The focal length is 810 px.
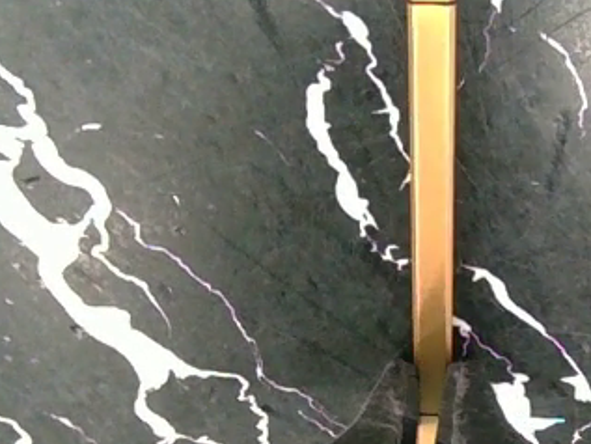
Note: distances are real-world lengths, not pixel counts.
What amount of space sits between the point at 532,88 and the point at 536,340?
0.047 m

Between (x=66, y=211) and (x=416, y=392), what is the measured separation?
6.5cm

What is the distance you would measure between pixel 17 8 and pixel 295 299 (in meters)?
0.060

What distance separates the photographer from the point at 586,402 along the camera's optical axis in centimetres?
14.5

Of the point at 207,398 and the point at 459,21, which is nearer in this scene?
the point at 459,21

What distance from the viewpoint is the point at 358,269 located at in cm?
13.9

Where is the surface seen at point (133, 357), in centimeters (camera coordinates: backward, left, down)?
(-15.7, 2.9, 2.5)

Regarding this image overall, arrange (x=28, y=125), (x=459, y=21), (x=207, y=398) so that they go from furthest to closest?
1. (x=207, y=398)
2. (x=28, y=125)
3. (x=459, y=21)

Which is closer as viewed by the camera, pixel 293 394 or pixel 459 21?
pixel 459 21

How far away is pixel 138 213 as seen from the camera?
14.1 cm

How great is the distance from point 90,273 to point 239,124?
0.132ft

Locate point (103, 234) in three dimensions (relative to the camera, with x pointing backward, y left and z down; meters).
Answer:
(-0.145, 0.031, 0.002)

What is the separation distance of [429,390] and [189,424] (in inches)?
2.06

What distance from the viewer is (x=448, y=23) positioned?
11.5 cm

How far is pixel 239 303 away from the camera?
0.147 metres

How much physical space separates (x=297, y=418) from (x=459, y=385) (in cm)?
4.5

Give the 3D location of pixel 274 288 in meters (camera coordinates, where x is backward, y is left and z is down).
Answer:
(-0.144, 0.003, 0.012)

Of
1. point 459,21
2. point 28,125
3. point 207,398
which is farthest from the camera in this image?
point 207,398

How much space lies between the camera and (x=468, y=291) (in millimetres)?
138

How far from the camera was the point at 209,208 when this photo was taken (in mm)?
138

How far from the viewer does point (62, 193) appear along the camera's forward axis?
0.142m

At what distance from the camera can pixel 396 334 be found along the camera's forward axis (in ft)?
0.475

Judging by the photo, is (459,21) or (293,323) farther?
(293,323)
